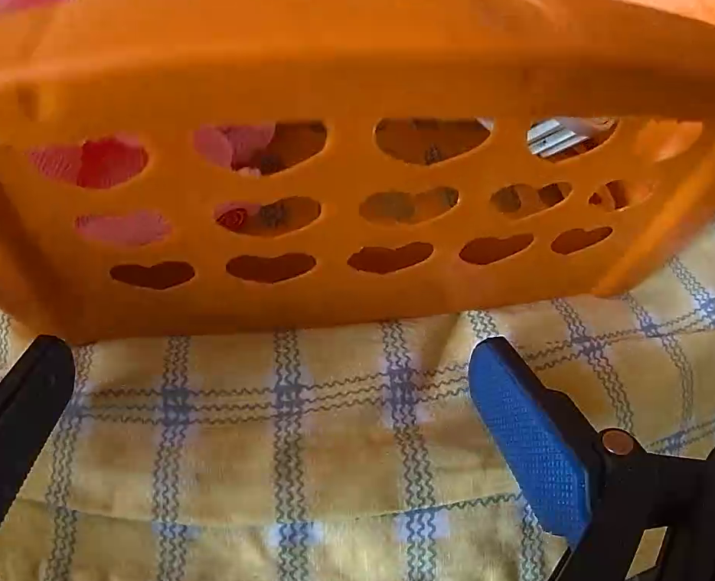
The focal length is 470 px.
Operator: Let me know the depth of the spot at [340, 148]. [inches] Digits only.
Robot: 2.5
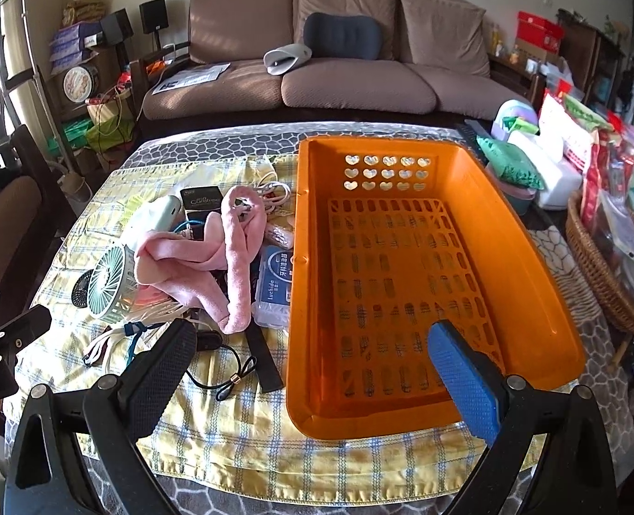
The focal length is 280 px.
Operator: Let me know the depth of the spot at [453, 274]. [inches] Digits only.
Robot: 11.9
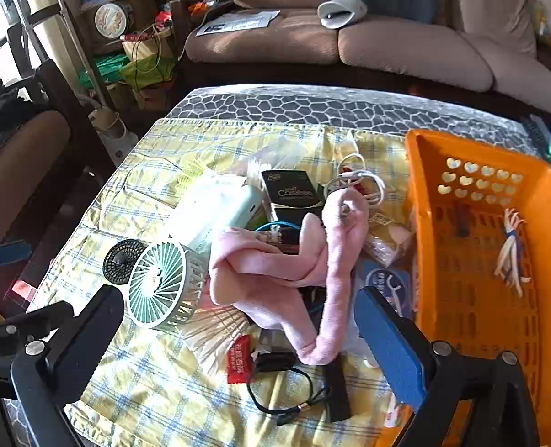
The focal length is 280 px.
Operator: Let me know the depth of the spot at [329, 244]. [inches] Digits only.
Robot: 8.6
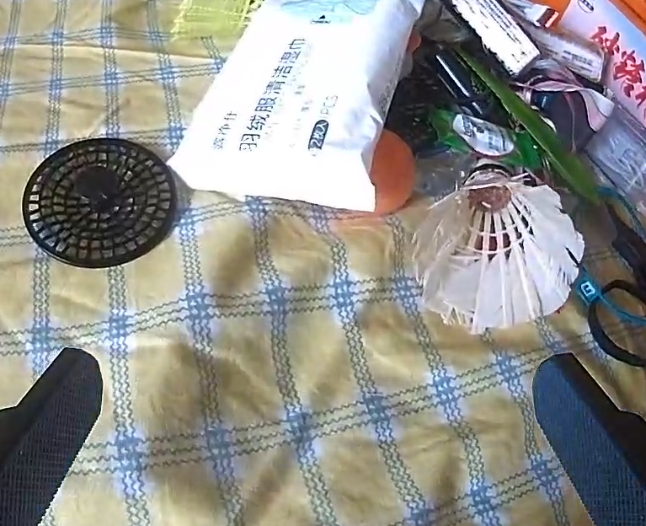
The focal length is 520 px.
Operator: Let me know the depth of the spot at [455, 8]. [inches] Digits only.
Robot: 10.1
